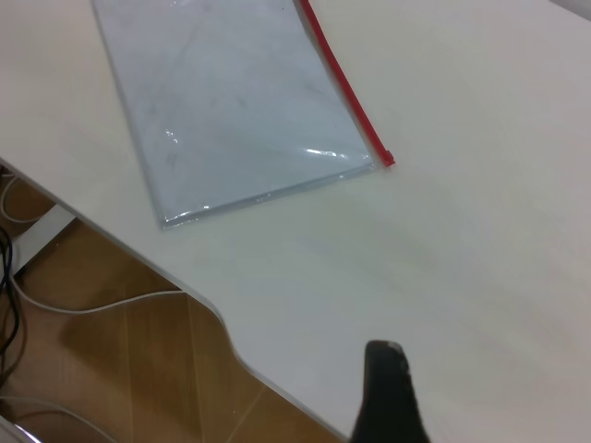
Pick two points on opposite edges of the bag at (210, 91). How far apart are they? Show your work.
Physical size: about 23.1 cm
Opposite edges: (127, 117), (333, 55)
Size in the image = sqrt((333 - 127)^2 + (117 - 55)^2) = 215 px
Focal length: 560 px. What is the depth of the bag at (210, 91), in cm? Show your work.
Depth = focal length * physical size / size in the image = 560 * 23.1 / 215 = 60.2 cm
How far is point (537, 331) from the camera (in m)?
0.495
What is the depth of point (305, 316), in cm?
48.2
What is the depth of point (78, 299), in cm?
129.1
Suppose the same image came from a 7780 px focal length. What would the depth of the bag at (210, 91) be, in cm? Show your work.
Depth = focal length * physical size / size in the image = 7780 * 23.1 / 215 = 835.9 cm
